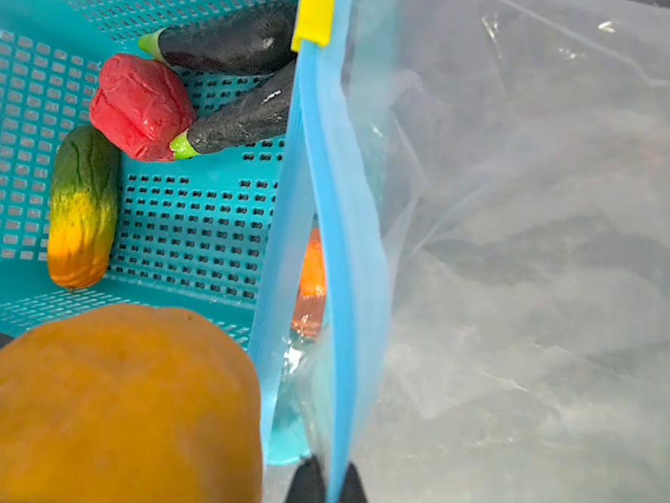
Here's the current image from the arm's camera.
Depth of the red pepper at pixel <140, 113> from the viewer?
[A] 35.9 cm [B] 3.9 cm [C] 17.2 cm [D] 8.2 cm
[A] 35.9 cm
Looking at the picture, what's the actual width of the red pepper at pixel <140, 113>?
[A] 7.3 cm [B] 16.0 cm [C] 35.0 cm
[A] 7.3 cm
